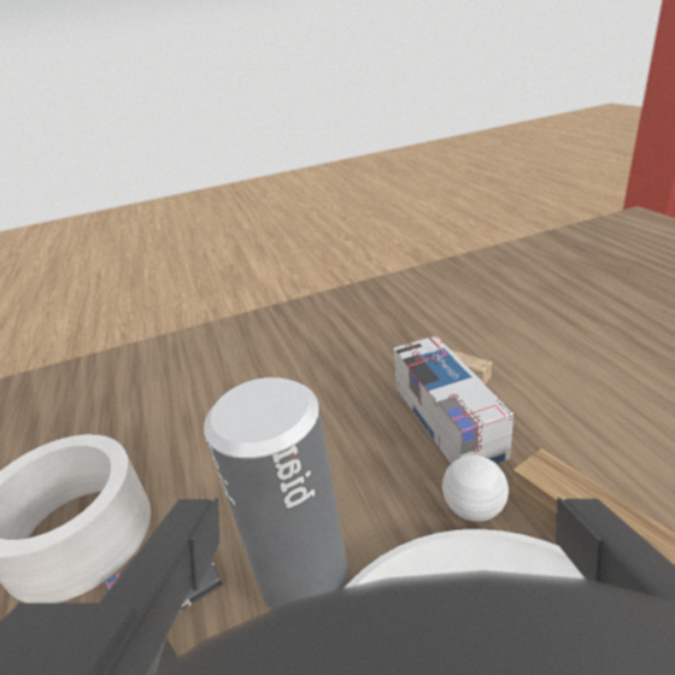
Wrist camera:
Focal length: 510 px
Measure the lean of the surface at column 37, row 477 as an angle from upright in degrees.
0 degrees

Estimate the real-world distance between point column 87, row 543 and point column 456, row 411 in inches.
9.6in

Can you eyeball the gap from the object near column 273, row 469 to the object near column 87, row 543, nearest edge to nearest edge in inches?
3.6in

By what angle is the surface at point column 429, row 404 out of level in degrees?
89 degrees

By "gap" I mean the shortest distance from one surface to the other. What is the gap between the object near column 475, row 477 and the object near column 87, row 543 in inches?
7.9in

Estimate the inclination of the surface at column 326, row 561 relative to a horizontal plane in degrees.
90 degrees

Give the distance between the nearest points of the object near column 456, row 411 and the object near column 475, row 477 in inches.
0.3in

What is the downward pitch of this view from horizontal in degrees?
32 degrees

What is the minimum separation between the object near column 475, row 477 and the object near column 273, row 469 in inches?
2.8in

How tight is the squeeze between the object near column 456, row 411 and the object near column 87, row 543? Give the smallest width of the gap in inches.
8.3in

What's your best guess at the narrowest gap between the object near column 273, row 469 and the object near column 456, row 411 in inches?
3.9in

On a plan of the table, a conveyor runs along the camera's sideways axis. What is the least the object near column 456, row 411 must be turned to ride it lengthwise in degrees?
72 degrees

